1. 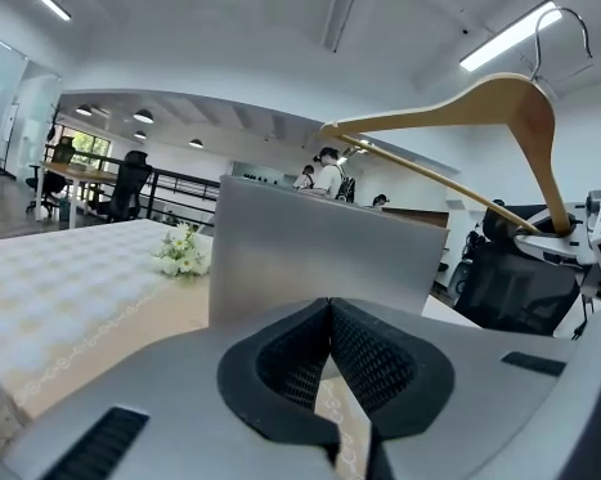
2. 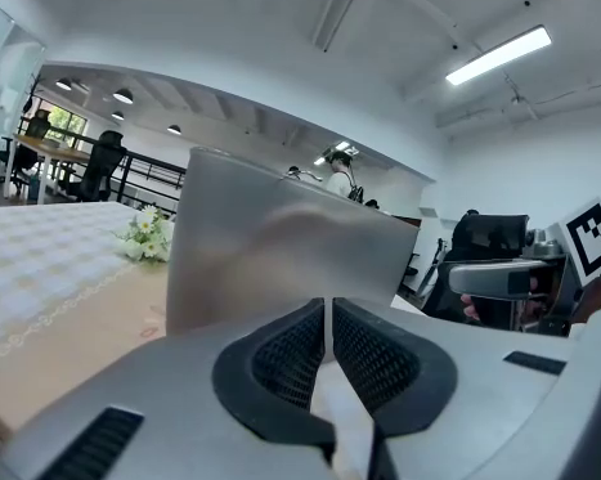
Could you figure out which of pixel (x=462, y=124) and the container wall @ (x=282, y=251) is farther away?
Between pixel (x=462, y=124) and the container wall @ (x=282, y=251), the one lying at greater depth is pixel (x=462, y=124).
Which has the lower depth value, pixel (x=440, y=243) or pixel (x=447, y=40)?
For pixel (x=440, y=243) versus pixel (x=447, y=40), closer to the camera is pixel (x=447, y=40).
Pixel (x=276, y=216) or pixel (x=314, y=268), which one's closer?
Depth-wise, of pixel (x=314, y=268) and pixel (x=276, y=216), the nearer is pixel (x=276, y=216).
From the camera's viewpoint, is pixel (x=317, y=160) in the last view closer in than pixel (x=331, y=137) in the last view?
no
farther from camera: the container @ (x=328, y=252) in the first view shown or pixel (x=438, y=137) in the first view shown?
For the container @ (x=328, y=252) in the first view shown versus pixel (x=438, y=137) in the first view shown, the deeper object is pixel (x=438, y=137) in the first view shown.
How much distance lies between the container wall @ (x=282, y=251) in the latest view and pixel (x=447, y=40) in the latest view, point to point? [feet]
The actual distance between the container wall @ (x=282, y=251) in the latest view and pixel (x=447, y=40) in the latest view is close to 11.9 ft.
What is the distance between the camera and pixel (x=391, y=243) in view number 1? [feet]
The distance between the lens and pixel (x=391, y=243) in view number 1 is 0.8 ft.
